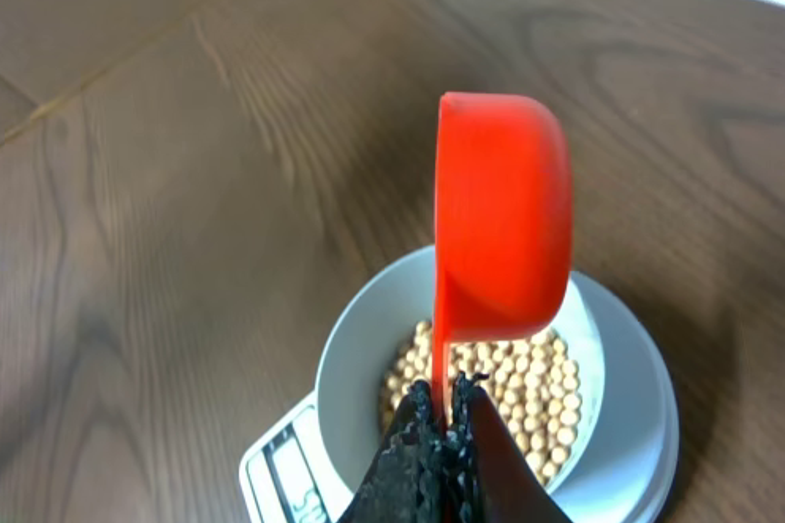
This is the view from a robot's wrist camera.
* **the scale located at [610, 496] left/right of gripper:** Right
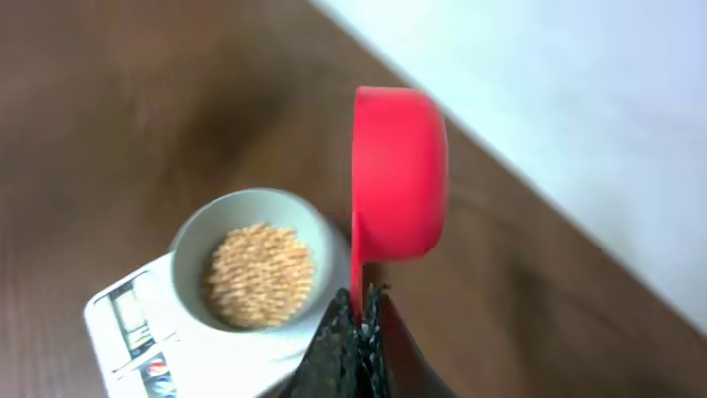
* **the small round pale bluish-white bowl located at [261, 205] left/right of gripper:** Left
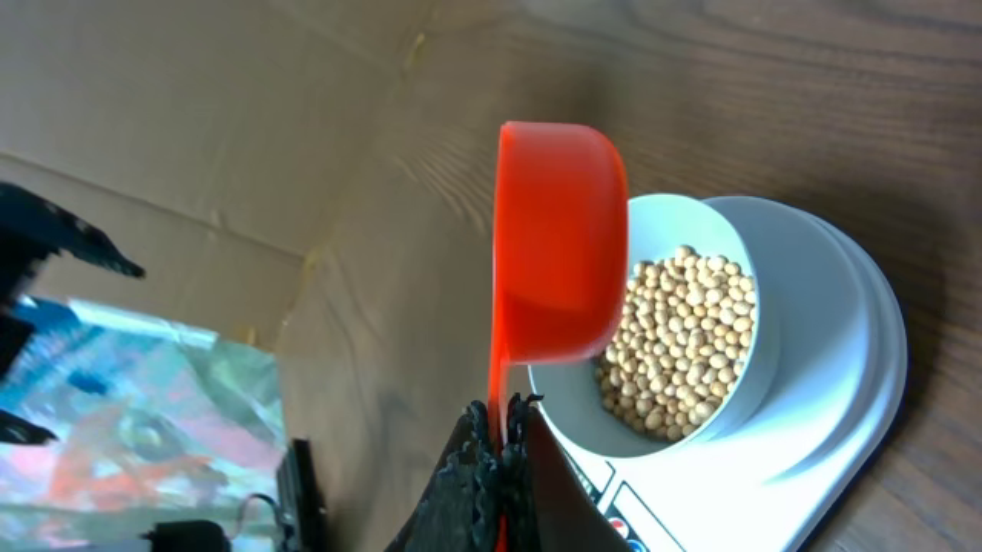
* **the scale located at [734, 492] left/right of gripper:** Right
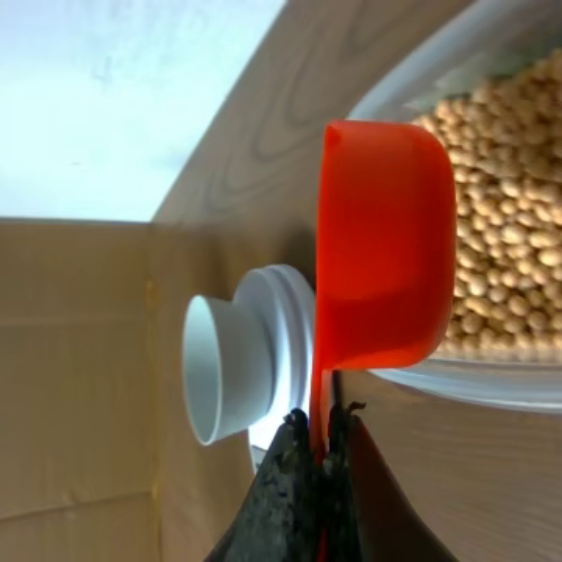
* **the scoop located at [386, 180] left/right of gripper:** Right
